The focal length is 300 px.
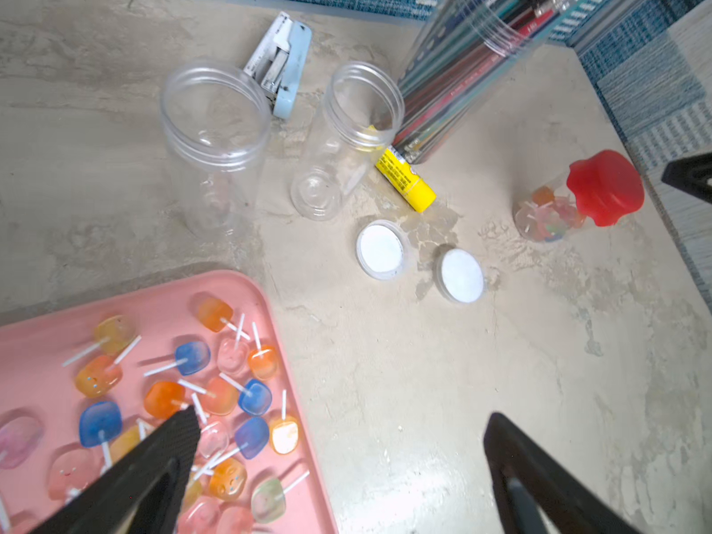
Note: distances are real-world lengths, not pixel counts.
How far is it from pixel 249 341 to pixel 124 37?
0.27m

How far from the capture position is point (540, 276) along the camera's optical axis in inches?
14.94

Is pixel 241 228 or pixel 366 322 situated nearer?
pixel 241 228

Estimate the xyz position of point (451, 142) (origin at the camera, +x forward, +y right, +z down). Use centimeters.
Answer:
(37.9, 11.9, -14.7)

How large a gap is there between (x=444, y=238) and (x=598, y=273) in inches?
10.19

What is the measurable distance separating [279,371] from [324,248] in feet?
0.35

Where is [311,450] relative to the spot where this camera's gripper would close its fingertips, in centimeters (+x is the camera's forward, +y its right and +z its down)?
(11.9, -2.8, 7.4)

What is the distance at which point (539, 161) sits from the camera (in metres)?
0.44

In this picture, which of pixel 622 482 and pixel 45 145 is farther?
pixel 622 482

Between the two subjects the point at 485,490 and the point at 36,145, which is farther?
the point at 485,490

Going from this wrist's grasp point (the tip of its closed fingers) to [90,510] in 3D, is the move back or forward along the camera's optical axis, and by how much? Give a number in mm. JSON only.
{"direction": "back", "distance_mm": 38}

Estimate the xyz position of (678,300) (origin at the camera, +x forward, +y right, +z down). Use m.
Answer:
(0.490, 0.498, 0.048)

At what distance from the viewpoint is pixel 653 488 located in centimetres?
35.7

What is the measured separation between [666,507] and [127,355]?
1.824ft

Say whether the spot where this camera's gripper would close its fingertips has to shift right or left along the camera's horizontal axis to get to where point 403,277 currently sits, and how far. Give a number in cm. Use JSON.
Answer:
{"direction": "right", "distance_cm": 5.0}

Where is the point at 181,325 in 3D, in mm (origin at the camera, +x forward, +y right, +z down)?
(205, -122, 38)

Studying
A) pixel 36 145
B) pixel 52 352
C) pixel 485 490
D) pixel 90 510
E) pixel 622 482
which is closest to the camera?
pixel 90 510

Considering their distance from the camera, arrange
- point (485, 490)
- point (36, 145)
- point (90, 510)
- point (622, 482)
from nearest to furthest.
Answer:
1. point (90, 510)
2. point (36, 145)
3. point (485, 490)
4. point (622, 482)

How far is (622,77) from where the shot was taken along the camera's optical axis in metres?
0.59

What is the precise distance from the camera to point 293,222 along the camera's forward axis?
0.27 metres

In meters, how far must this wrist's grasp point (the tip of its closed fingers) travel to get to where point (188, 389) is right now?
0.15

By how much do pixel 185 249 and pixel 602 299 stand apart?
0.50 m

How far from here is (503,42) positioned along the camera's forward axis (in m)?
0.21

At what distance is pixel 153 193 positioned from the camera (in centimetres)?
22.6

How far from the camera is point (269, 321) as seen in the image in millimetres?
227

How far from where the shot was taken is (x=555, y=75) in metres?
0.54

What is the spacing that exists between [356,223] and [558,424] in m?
0.29
